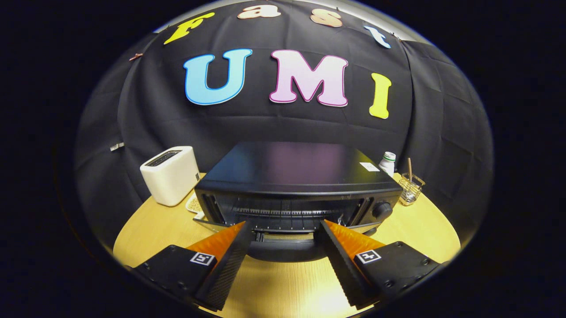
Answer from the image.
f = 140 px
What's the depth to the point at column 392, row 104? Give it in cm. -> Looks like 61.5cm.
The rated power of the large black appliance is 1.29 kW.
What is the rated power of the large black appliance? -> The rated power of the large black appliance is 1.29 kW.
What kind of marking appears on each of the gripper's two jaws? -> A black-and-white square marker
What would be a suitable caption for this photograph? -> Robot gripper facing a black countertop oven
Report the point-to-point distance between the point at column 354, row 82 and the toaster oven seen at column 292, row 194. Give it in cm. -> Straight line: 71.0cm.
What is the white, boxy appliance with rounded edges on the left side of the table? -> A toaster
